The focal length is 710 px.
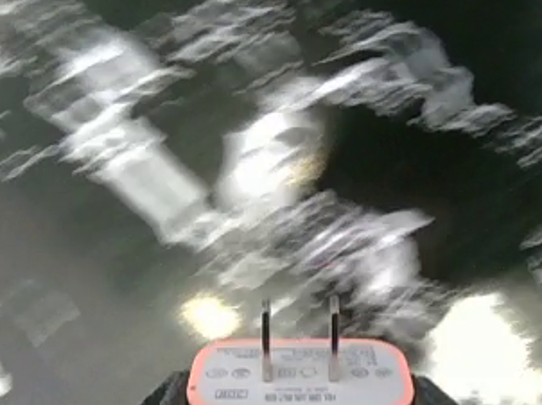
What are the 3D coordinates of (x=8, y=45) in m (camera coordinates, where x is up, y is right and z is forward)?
(0.037, -0.063, 0.178)

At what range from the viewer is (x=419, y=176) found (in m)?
0.155

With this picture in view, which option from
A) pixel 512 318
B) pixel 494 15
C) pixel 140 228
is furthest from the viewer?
pixel 140 228

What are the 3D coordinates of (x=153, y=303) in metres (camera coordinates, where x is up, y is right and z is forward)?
(-0.028, -0.032, 0.194)

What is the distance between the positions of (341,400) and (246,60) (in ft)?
0.252

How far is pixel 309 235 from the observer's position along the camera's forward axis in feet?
0.556

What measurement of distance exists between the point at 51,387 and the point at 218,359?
4.20 inches

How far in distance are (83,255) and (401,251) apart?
88 mm

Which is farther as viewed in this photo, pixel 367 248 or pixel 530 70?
pixel 367 248

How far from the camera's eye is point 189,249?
0.183 metres

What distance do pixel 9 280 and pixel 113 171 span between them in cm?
5.6

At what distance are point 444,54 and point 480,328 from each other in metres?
0.064

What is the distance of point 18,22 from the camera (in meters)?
0.174

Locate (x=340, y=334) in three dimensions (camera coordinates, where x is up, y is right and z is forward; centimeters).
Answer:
(-3.4, 1.8, 17.7)

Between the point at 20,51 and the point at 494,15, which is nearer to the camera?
the point at 494,15

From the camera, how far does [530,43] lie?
0.450ft

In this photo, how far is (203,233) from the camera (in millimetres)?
179

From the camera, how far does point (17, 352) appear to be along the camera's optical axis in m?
0.220

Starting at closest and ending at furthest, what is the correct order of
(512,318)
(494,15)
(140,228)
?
(494,15) → (512,318) → (140,228)

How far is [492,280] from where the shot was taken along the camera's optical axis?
0.516 ft

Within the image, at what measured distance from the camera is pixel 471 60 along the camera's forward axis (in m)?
0.142

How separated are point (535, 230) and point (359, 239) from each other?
4.0 centimetres
